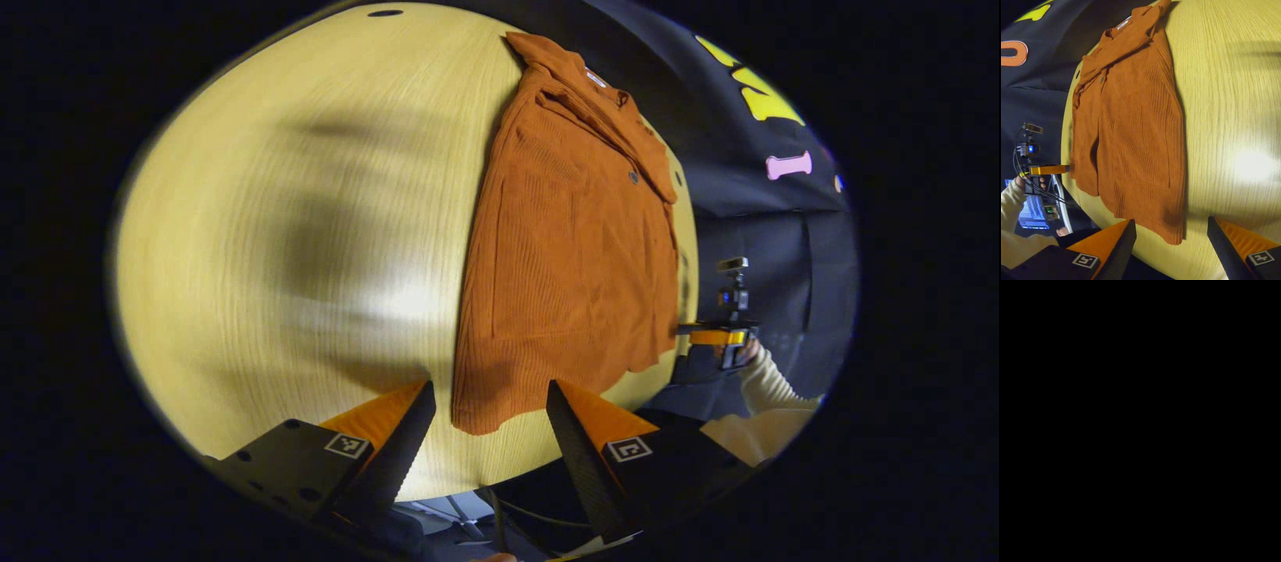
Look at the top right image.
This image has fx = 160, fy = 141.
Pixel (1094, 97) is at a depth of 366 millimeters.
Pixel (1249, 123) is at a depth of 107 millimeters.
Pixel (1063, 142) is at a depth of 715 millimeters.
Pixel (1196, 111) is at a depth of 152 millimeters.
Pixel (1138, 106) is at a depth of 220 millimeters.
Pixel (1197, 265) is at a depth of 122 millimeters.
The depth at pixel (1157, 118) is 187 millimeters.
